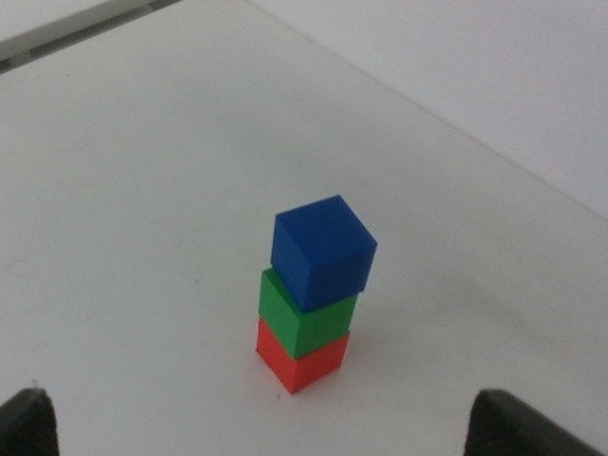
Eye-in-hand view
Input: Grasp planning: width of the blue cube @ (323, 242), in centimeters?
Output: 6.9
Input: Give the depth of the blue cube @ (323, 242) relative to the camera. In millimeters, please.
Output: 424
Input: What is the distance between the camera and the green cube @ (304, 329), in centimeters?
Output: 46.8
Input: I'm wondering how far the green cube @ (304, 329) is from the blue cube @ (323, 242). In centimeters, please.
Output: 7.4
